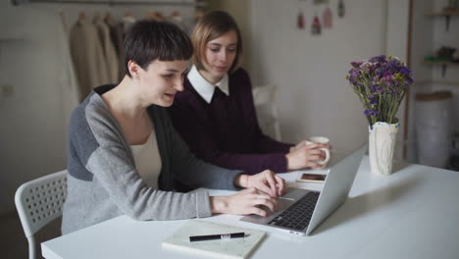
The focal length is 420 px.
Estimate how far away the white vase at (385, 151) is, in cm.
147.9
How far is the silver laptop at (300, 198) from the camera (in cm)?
111.3
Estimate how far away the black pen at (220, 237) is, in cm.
99.9
